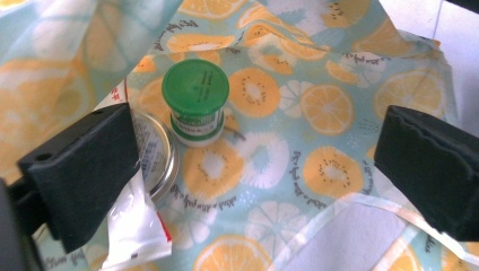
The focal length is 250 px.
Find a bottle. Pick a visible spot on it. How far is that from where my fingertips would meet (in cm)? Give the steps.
Where the fingertips would meet: at (250, 125), depth ~ 10.8 cm
Bottle: at (194, 102), depth ~ 14.6 cm
Ahead = object depth - fingertip depth = 14.6 - 10.8 = 3.8 cm
Right of the fingertips ~ -3.1 cm
Down from the fingertips ~ -1.5 cm
Straight-line distance = sqrt(ahead**2 + right**2 + down**2) = sqrt(3.8**2 + (-3.1)**2 + (-1.5)**2) = 5.1 cm
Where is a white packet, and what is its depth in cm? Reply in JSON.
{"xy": [136, 225], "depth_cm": 10.0}
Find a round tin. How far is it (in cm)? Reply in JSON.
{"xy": [158, 155], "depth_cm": 15.9}
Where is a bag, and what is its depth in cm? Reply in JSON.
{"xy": [315, 106], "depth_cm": 21.2}
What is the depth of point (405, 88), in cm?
20.2
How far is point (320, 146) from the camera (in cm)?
19.8
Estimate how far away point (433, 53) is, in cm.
19.1
